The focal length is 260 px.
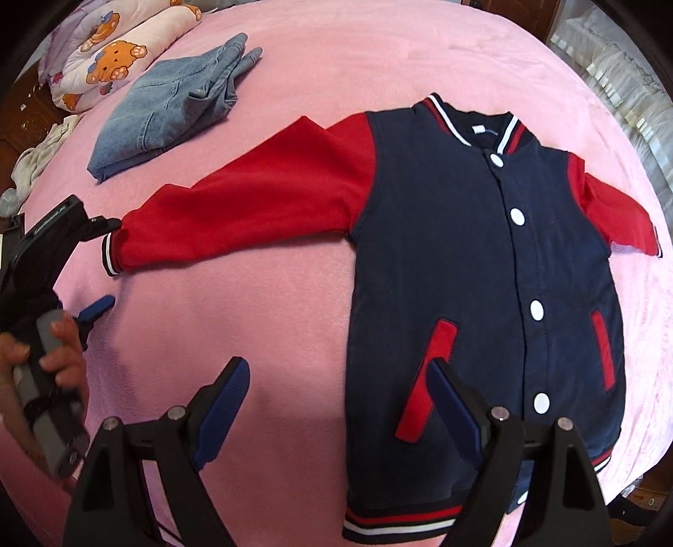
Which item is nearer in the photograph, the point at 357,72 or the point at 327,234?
the point at 327,234

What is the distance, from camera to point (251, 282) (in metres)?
0.200

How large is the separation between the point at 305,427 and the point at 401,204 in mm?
189

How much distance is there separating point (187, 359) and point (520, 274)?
292 millimetres

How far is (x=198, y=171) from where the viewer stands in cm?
23.6

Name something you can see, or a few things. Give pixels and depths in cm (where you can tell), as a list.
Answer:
- bear-print quilt (105,54)
- pink bed (260,320): 19.3 cm
- navy varsity jacket (483,252): 18.4 cm

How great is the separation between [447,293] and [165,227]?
0.869 ft

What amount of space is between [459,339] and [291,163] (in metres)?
0.201

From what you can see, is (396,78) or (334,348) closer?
(334,348)

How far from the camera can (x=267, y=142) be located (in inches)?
8.30

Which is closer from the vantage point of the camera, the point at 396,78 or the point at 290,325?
the point at 290,325

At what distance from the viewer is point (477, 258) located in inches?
7.20

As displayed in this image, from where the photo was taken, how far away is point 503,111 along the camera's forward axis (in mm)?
235

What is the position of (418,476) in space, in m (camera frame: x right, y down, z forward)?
(0.058, 0.135, 0.143)

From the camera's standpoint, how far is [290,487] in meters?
0.156

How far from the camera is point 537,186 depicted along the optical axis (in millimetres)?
196

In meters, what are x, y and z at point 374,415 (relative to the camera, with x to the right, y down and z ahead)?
(0.025, 0.086, 0.159)

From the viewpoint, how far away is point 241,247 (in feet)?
0.679
